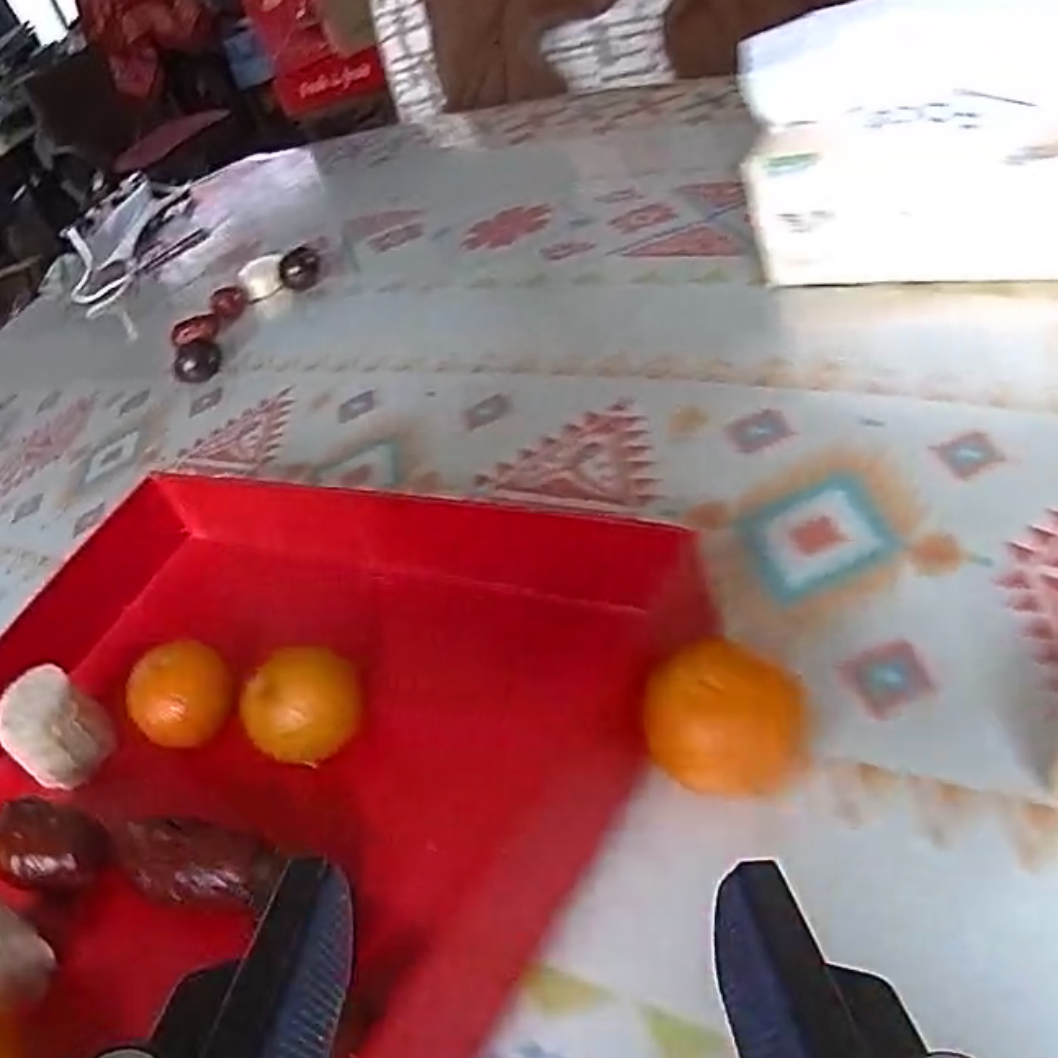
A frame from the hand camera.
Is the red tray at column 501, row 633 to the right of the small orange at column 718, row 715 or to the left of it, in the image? left
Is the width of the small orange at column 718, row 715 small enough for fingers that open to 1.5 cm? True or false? false
